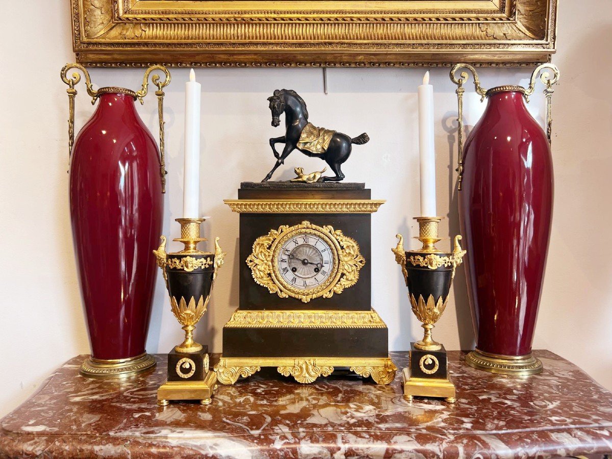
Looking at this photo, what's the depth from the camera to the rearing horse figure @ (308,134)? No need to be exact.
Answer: 0.79 meters
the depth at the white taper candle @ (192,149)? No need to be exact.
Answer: 0.72 meters
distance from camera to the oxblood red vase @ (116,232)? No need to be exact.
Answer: 0.79 meters
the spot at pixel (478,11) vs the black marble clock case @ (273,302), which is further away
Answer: the spot at pixel (478,11)
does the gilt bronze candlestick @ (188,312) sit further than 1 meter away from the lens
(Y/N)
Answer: N
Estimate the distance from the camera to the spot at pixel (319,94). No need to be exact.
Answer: 0.95 meters
